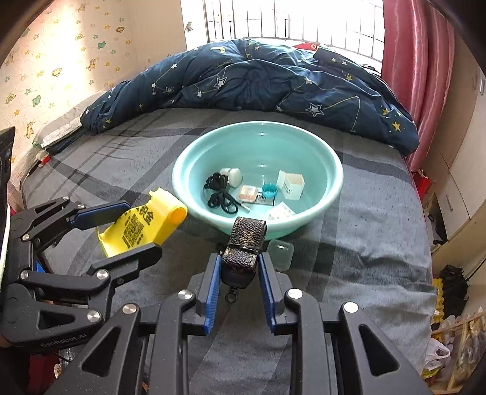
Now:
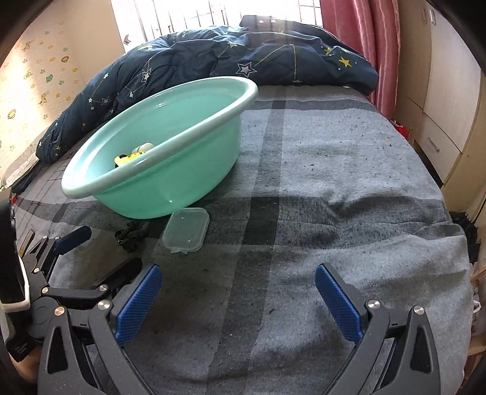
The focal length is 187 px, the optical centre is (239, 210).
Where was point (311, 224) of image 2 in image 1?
[349, 267]
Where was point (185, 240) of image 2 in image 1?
[280, 263]
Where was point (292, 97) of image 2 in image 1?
[348, 150]
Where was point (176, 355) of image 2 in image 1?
[266, 333]
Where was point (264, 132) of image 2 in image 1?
hidden
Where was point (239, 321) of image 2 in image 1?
hidden
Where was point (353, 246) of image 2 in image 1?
[368, 284]
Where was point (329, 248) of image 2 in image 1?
[356, 282]
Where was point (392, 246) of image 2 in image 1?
[387, 290]
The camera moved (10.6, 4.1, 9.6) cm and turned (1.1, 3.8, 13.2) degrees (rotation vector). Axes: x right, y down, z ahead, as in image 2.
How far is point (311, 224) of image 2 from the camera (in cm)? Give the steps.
Same point in image 1: (349, 267)
Lens distortion: too large to triangulate
Estimated depth ≈ 15.7 cm
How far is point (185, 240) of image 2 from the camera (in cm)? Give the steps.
Same point in image 1: (280, 263)
Lens distortion: small
With the camera's turn undone = (280, 263) rotated by (-1.1, -3.8, -13.2) degrees = (279, 257)
Disparity in x = 279 - 185 = 94 px
Pixels from centre = 279 - 239 = 40 px
Depth = (focal length × move right - pixels from centre × move ahead) / disparity = (187 × 10.6 - 40 × 9.6) / 94 = (1982.2 - 384) / 94 = 1598.2 / 94 = 17.0 cm
